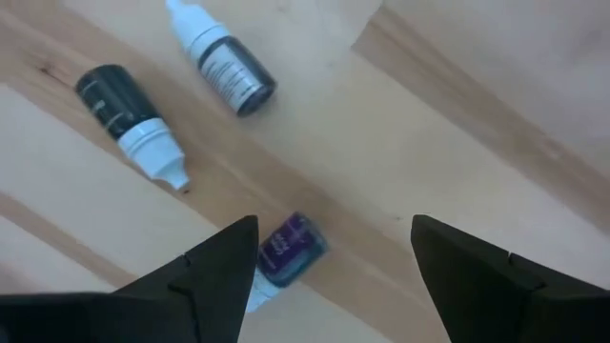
Getting the TCP in line with the small bottle at pixel (x=232, y=70) takes 3.5 cm to the left and 5.2 cm up.
Measured against the claw, the white cap at pixel (x=149, y=146) lies left.
The axial distance from the jaws to the white cap at pixel (x=149, y=146) is 0.8 cm.
For pointing at the white cap at pixel (x=149, y=146), the required shift in the wrist image is up.
Along the camera's viewing axis, the small bottle at pixel (x=232, y=70) is 10.4 cm out.
